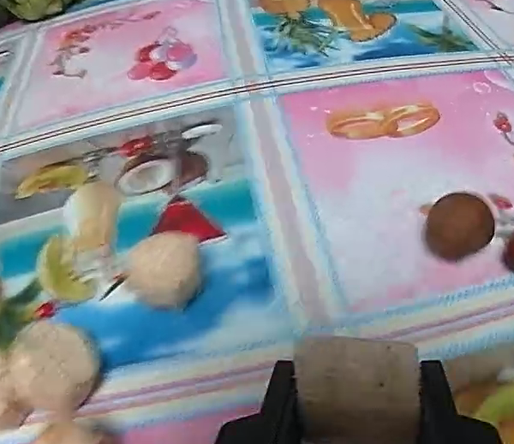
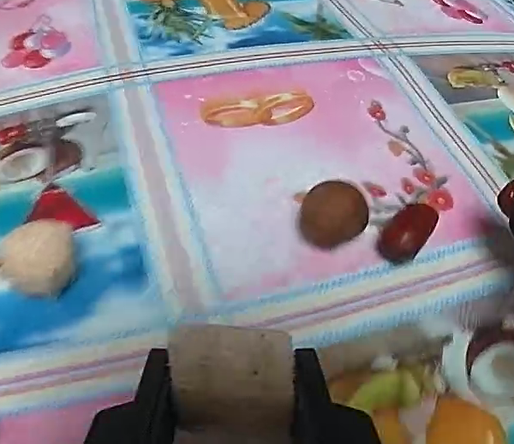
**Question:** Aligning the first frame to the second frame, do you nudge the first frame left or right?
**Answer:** Left.

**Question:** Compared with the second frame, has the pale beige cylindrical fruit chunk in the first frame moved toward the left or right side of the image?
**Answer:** Right.

